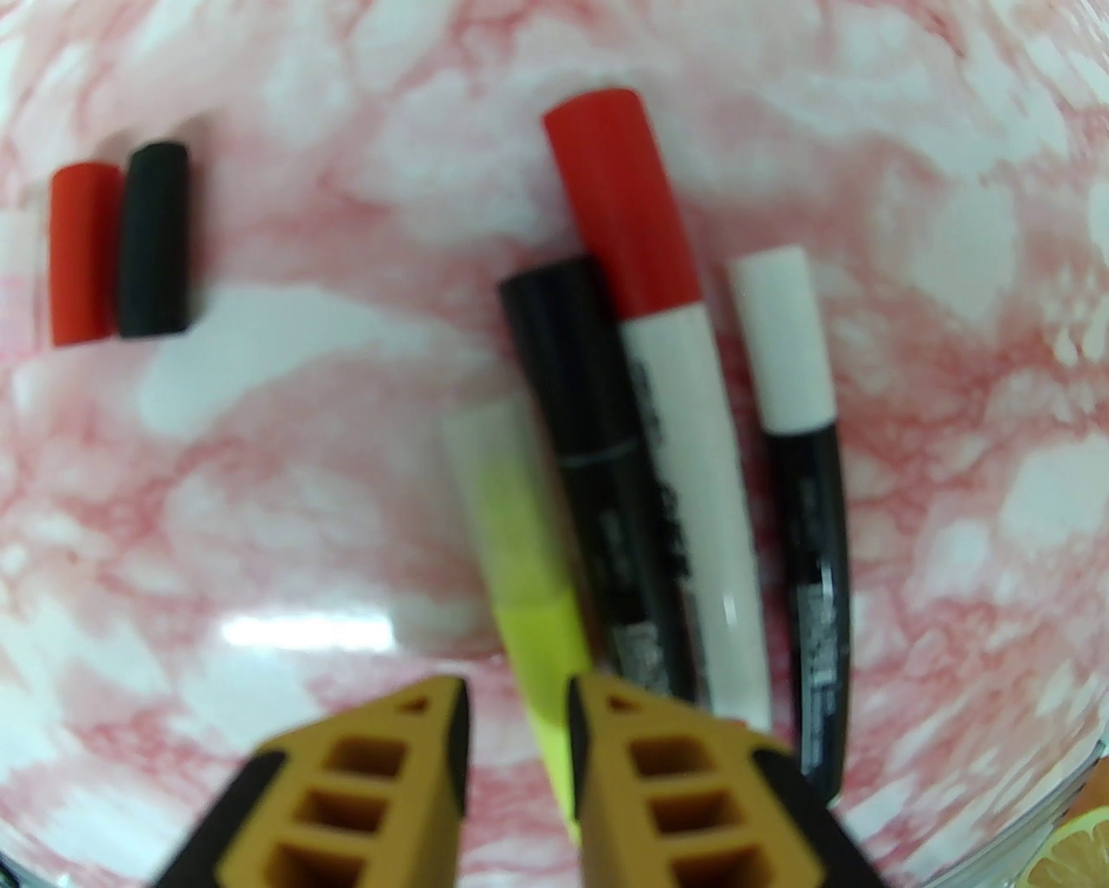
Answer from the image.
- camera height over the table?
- approximately 103 mm
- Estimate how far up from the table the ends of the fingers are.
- approximately 22 mm
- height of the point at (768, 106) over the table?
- approximately 0 mm
